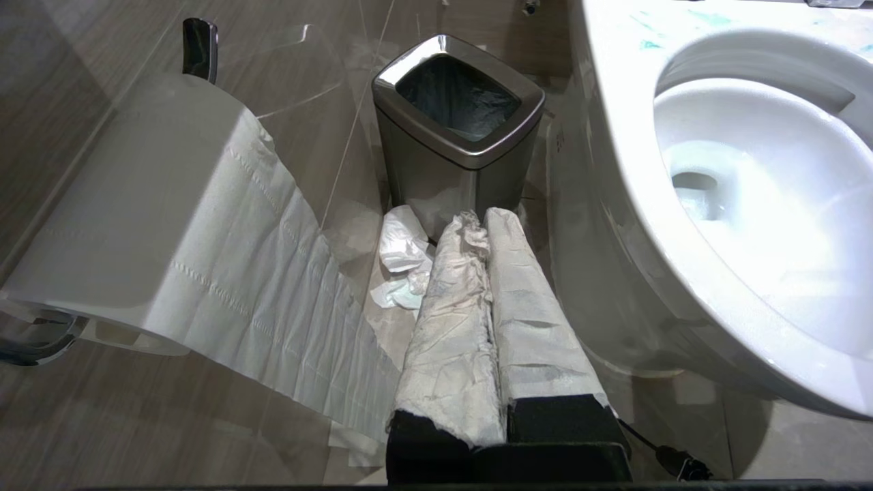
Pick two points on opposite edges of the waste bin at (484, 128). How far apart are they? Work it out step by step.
Real span: about 24.4 cm
Endpoints: (383, 146), (541, 118)
Span in the image = sqrt((541 - 383)^2 + (146 - 118)^2) = 160 px
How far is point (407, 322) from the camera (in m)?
0.79
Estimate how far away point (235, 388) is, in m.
0.38
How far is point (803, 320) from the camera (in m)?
0.45
